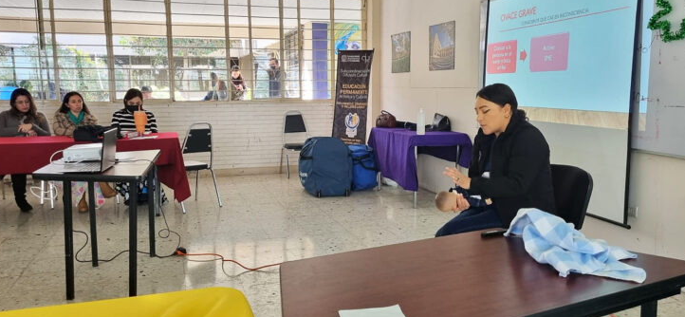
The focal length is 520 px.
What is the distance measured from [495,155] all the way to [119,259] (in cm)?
262

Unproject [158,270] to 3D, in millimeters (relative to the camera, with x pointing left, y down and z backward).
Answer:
(1180, 722, -3361)

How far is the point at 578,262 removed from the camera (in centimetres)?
133

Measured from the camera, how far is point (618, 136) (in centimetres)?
311

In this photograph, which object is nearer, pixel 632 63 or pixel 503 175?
pixel 503 175

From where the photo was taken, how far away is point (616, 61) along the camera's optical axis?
308 cm

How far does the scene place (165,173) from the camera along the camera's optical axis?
15.2ft

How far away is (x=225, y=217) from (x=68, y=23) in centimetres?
362

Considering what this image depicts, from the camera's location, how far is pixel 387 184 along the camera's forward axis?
622cm

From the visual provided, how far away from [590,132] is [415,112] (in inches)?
115

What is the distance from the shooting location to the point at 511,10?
13.4 feet

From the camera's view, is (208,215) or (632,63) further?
(208,215)

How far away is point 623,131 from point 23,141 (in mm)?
4443

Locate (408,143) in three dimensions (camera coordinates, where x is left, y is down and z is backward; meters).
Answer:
(-0.63, -0.14, -4.95)

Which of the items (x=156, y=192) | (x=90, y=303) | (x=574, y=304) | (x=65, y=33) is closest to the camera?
(x=574, y=304)

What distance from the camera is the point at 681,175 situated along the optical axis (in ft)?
9.22

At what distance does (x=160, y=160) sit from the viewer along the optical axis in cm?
443

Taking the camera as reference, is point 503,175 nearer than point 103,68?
Yes

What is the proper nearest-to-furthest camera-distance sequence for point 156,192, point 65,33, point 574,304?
point 574,304, point 156,192, point 65,33

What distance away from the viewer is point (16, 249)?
380cm

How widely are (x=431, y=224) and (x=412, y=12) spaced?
2.84m

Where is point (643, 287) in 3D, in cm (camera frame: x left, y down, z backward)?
(-73, 31, -125)

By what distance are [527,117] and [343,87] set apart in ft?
10.3
